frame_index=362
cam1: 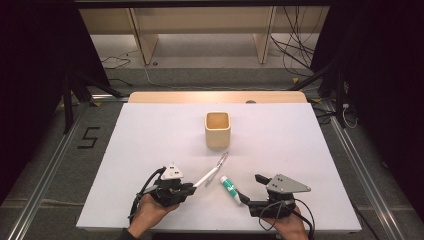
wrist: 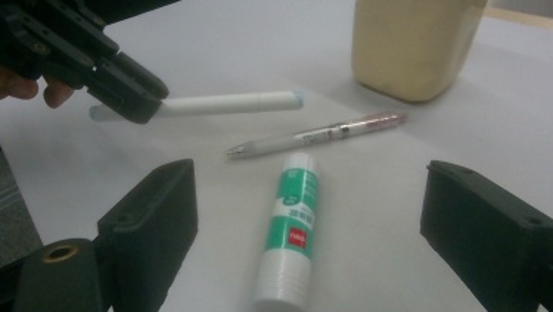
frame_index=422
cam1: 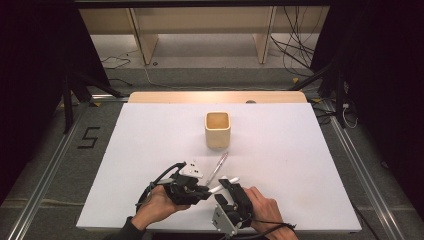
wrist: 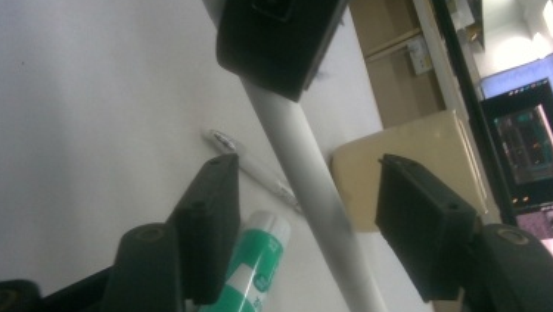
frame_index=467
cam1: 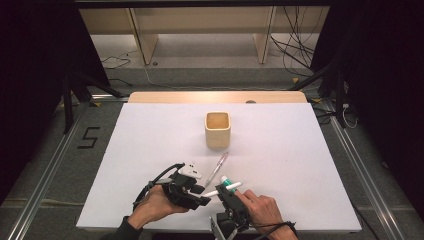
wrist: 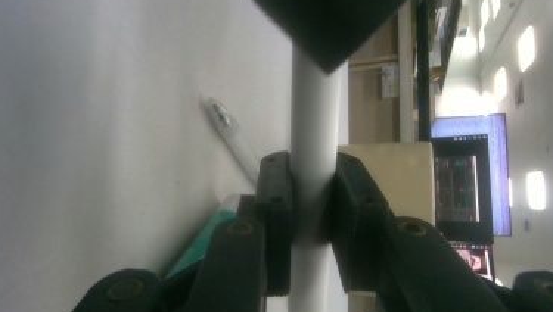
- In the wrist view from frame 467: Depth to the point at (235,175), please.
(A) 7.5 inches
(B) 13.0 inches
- (A) 7.5 inches
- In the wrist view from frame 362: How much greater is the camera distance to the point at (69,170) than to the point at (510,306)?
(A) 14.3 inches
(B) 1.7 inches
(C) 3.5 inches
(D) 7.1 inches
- (D) 7.1 inches
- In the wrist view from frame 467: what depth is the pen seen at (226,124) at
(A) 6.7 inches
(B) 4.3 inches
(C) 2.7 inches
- (A) 6.7 inches
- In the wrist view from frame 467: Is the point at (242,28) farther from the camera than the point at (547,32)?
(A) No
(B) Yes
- (A) No
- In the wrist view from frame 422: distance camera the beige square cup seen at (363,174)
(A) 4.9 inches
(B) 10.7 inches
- (B) 10.7 inches
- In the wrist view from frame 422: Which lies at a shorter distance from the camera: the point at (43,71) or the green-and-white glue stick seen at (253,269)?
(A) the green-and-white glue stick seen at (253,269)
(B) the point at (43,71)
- (B) the point at (43,71)
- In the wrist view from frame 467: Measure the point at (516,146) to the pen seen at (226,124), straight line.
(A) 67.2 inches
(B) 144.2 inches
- (B) 144.2 inches
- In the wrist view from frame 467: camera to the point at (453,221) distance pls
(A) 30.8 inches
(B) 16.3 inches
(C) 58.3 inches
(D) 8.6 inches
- (C) 58.3 inches
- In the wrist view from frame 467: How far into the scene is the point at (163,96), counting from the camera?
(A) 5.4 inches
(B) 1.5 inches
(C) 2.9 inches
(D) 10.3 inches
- (A) 5.4 inches
